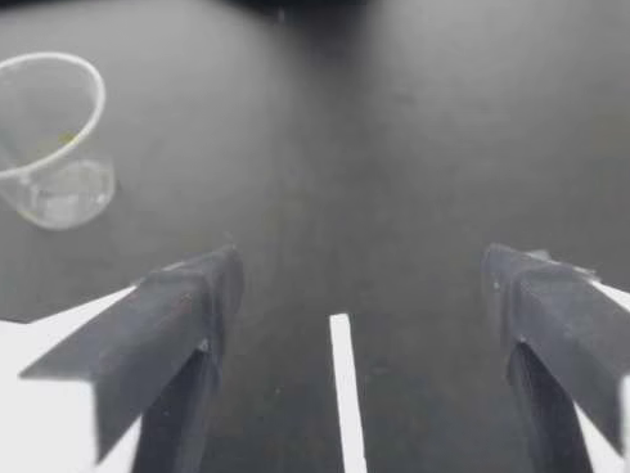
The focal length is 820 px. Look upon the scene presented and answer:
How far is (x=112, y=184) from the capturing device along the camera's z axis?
48.5 centimetres

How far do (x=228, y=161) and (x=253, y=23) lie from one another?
0.391ft

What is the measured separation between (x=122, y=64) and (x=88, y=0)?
0.077 meters

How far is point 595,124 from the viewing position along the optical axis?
46.3 cm

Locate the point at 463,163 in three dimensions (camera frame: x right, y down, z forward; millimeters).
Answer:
(84, -41, 461)

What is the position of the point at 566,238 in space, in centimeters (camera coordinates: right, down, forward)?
(13.2, 0.1, 42.3)

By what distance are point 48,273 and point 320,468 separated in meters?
0.192

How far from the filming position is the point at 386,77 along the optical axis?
508mm

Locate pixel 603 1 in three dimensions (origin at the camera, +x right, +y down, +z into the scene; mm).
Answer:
(187, -152, 518)

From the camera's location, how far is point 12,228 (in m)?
0.484

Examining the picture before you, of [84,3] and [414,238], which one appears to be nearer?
[414,238]

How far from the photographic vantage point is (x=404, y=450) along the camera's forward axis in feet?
1.224

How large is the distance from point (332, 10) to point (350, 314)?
0.233m

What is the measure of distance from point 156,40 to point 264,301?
0.225 m

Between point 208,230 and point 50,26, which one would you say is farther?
point 50,26

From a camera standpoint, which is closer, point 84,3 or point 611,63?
point 611,63

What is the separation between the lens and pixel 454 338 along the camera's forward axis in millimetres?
401

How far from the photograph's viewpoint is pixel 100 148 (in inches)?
17.96

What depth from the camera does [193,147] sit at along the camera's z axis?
49.8 centimetres

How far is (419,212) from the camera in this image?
44.6 centimetres

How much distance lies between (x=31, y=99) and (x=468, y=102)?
0.254 m
